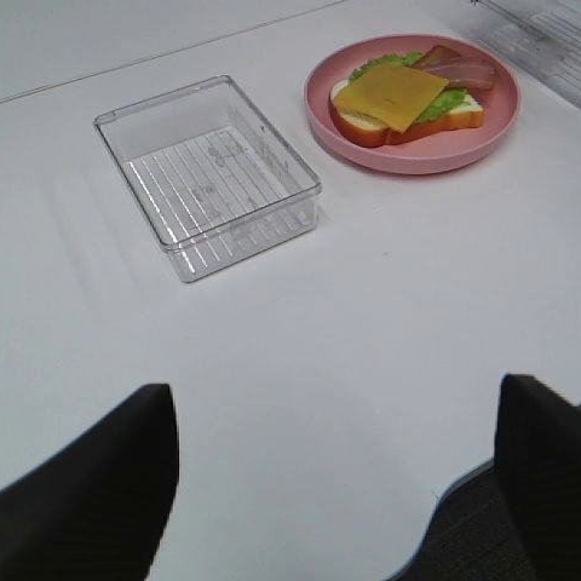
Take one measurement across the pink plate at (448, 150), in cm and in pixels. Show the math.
Physical size ≈ 20.5 cm
Opposite edges: (306, 104), (518, 104)
Apparent size = 518 − 306 = 212 px
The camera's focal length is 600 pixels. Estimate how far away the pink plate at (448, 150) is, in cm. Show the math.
Depth = focal length × physical size ÷ apparent size = 600 × 20.5 ÷ 212 = 58.0 cm
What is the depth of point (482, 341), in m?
0.426
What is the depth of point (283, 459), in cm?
37.3
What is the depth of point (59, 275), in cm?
47.8
